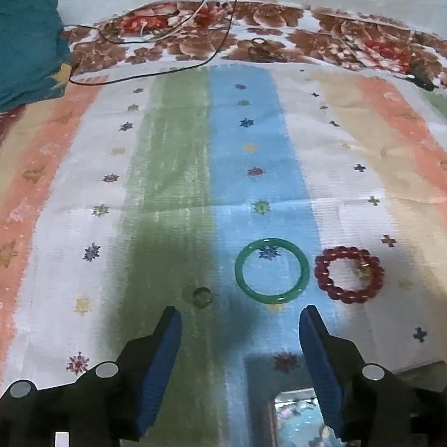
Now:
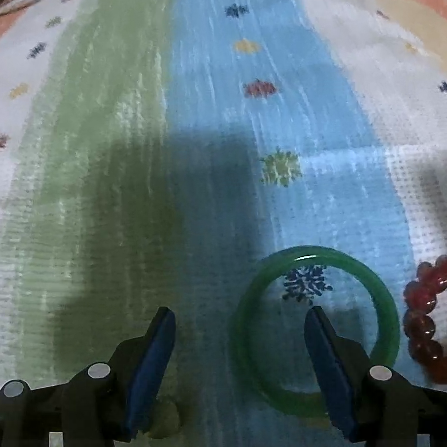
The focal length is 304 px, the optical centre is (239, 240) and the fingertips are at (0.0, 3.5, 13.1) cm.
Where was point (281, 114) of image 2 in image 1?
[263, 183]
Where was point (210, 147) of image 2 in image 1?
[230, 197]
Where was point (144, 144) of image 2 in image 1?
[199, 193]
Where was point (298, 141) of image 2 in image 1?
[269, 196]
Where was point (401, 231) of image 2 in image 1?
[315, 234]
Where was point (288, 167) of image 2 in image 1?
[264, 207]
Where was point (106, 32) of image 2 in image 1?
[172, 127]
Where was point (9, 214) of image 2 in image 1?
[125, 213]
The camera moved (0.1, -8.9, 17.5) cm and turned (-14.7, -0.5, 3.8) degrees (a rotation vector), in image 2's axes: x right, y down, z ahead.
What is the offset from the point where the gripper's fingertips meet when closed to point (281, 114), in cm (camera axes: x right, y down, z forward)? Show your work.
In image 1: (263, 183)
Lens distortion: too large to triangulate
Depth: about 16.1 cm
Right of the camera: about 2.4 cm
Down from the camera: about -7.1 cm
From the fingertips = (right, down, depth) - fingertips = (2.4, -7.1, 16.1) - (0.0, 3.5, 13.1) = (2.4, -10.6, 3.0) cm
Between the fingers? no
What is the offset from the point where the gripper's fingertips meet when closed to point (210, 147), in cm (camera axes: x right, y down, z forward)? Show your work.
In image 1: (230, 197)
Lens distortion: small
With the camera's turn undone = (230, 197) rotated by (14.7, 0.5, -3.8) degrees = (226, 113)
Parallax in y = 113 - 147 = -34 px
Pixels from centre = 113 - 240 = -127 px
Depth = (focal length * move down - pixels from centre * move ahead) / parallax = (304 * (-8.9) - (-127) * 17.5) / (-34) = (-2705.6 - (-2222.5)) / (-34) = -483.1 / (-34) = 14.2 cm
Right of the camera = (x - centre x) * depth / focal length = (210 - 239) * 14.2 / 304 = -1.4 cm
Down from the camera = (y - centre y) * depth / focal length = (147 - 240) * 14.2 / 304 = -4.3 cm
From the fingertips = (right, down, depth) - fingertips = (-1.4, -4.3, 14.2) - (0.0, 3.5, 13.1) = (-1.4, -7.8, 1.1) cm
Between the fingers? no
